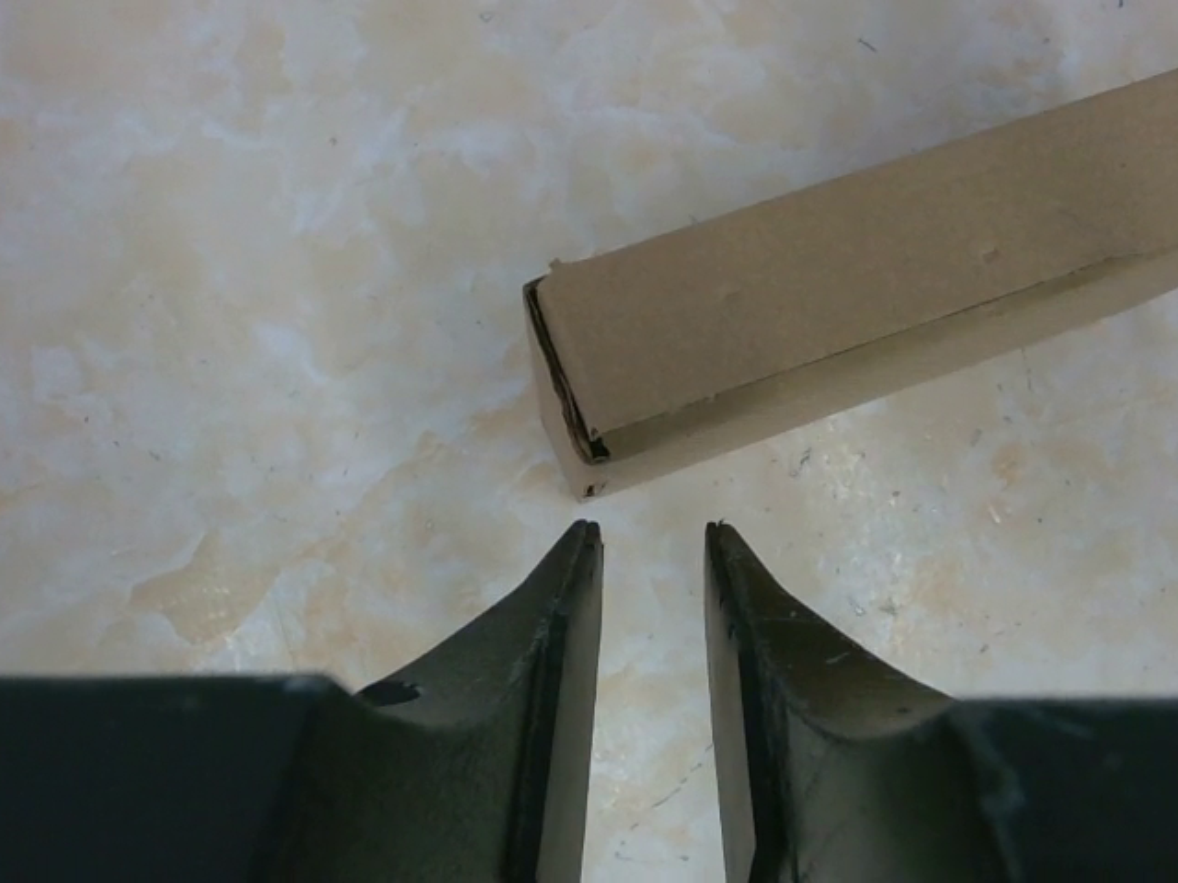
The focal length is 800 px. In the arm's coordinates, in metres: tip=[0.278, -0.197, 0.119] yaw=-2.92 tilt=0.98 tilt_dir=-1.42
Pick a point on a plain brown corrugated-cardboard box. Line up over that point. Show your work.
Plain brown corrugated-cardboard box: pixel (739, 326)
Spot straight below the gripper: (616, 536)
Offset right in the image ≈ 0.010 m
Offset up in the image ≈ 0.034 m
Image right, in the arm's axes = (cos(yaw), sin(yaw)) = (cos(-2.92), sin(-2.92)) = (-0.976, -0.220)
Image up, in the arm's axes = (-sin(yaw), cos(yaw)) = (0.220, -0.976)
Move = offset right × image right + offset up × image up = 0.010 × (-0.976, -0.220) + 0.034 × (0.220, -0.976) = (-0.002, -0.035) m
Target = tip + move = (0.278, -0.197) + (-0.002, -0.035) = (0.276, -0.232) m
Length of the move = √((-0.002)² + (-0.035)²) = 0.035 m
Lined up to begin with (within 0.02 m)? 0.035 ≥ 0.02, so no
